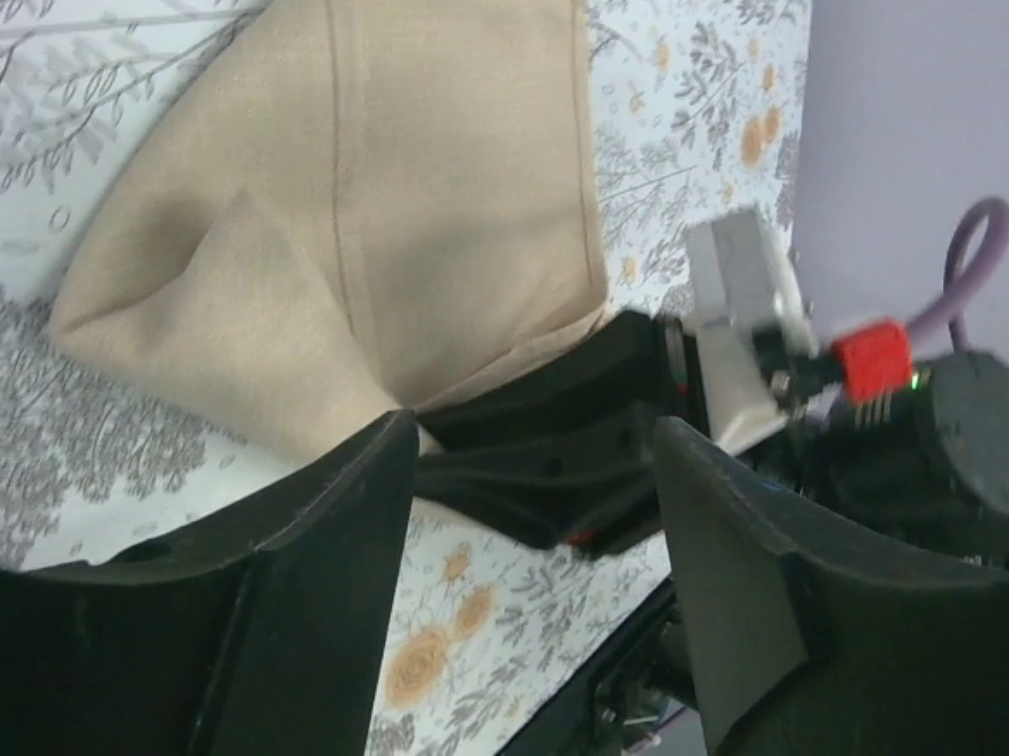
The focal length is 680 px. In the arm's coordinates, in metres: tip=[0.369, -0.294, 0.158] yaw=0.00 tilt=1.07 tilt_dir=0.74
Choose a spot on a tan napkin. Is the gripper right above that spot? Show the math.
Tan napkin: at (351, 233)
Spot straight below the gripper: (270, 358)
Offset right in the image: about 0.058 m
Offset up in the image: about 0.034 m
Image right, in the arm's axes = (cos(yaw), sin(yaw)) = (cos(0.00), sin(0.00)) = (1.000, 0.000)
Image up, in the arm's axes = (-sin(yaw), cos(yaw)) = (0.000, 1.000)
Move = offset right * image right + offset up * image up = 0.058 * (1.000, 0.000) + 0.034 * (0.000, 1.000) = (0.058, 0.034) m
New position = tip + move = (0.369, -0.294) + (0.058, 0.034) = (0.427, -0.260) m
Distance to move = sqrt(0.058^2 + 0.034^2) = 0.067 m
Lined up (within 0.02 m)? 0.067 >= 0.02, so no
